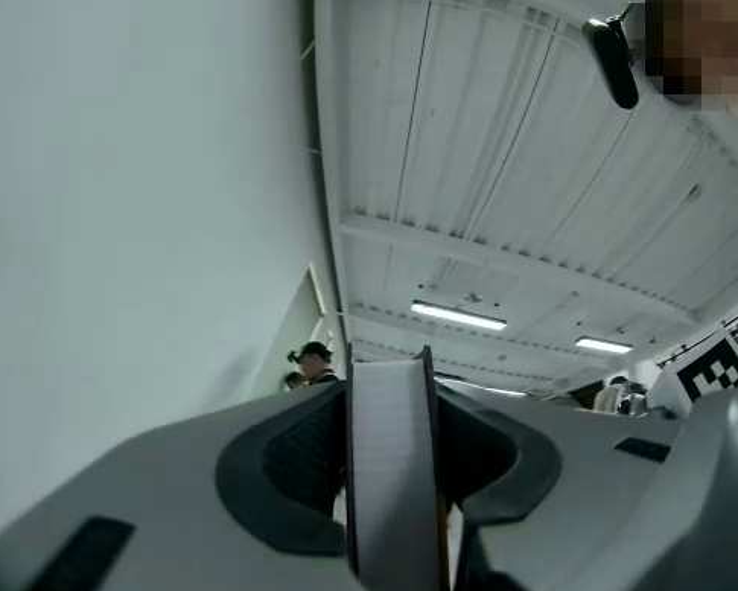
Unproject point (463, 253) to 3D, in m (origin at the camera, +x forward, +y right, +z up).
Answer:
(1.938, 0.855, 0.369)

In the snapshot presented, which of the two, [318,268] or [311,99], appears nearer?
[311,99]

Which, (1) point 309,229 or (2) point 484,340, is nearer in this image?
(1) point 309,229

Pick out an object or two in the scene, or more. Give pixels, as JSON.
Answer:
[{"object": "white page block", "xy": [393, 486]}]

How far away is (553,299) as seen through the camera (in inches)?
91.75

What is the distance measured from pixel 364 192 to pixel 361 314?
7.145ft

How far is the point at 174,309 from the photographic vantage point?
812 mm

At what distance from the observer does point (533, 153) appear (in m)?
1.167

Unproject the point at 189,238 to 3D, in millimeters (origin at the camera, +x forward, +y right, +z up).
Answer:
(813, -762, 220)

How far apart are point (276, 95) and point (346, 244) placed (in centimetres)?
162.8

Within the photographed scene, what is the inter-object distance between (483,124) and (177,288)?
1.931 metres

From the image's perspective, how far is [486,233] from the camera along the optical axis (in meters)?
1.887

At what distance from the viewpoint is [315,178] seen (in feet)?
5.974

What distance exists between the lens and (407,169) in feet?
5.286

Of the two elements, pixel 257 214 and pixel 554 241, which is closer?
pixel 257 214

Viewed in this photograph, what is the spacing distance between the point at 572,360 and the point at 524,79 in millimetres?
4820

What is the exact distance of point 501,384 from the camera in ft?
16.997

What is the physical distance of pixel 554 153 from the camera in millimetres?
1104
